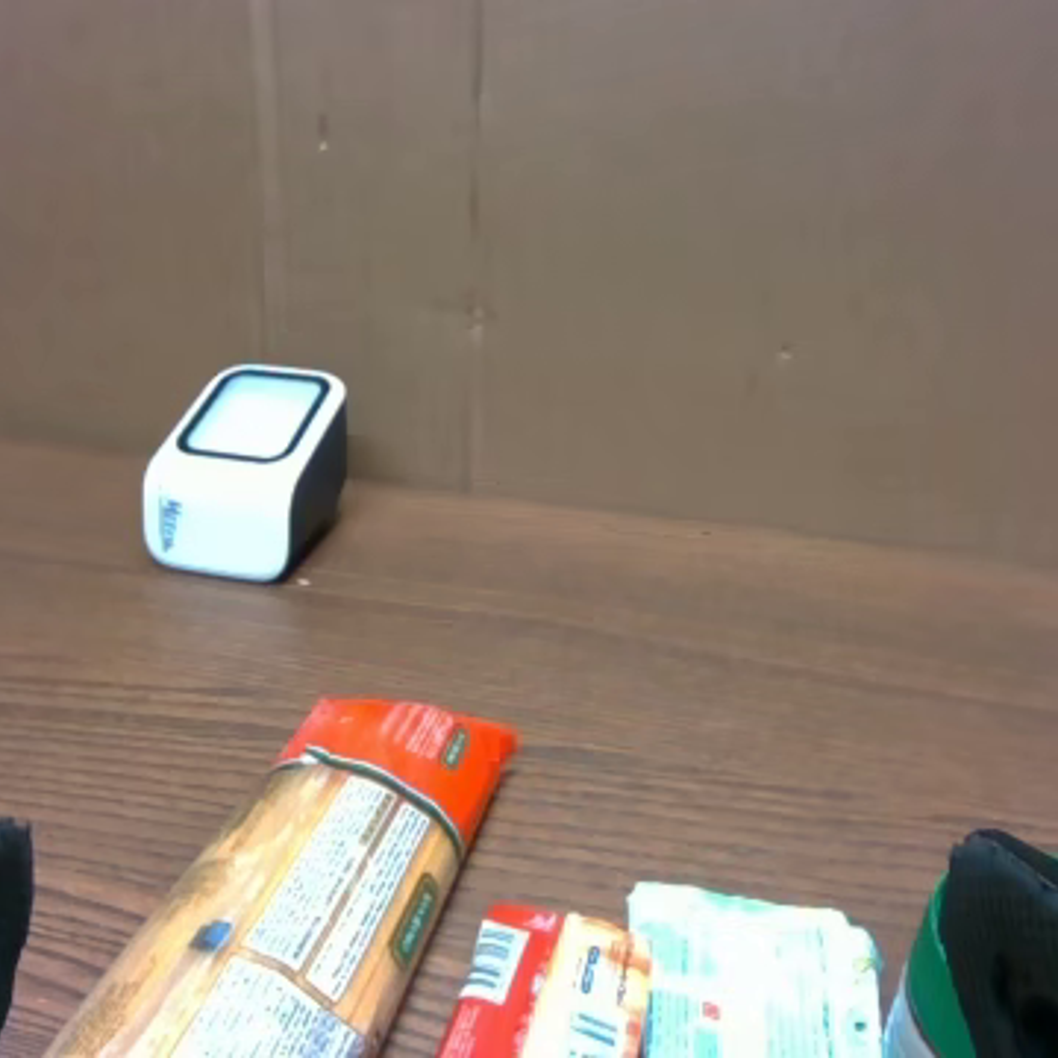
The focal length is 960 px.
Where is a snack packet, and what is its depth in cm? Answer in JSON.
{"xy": [274, 953], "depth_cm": 26.3}
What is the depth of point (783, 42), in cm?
50.3
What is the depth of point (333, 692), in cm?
44.1
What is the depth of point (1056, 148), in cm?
48.9
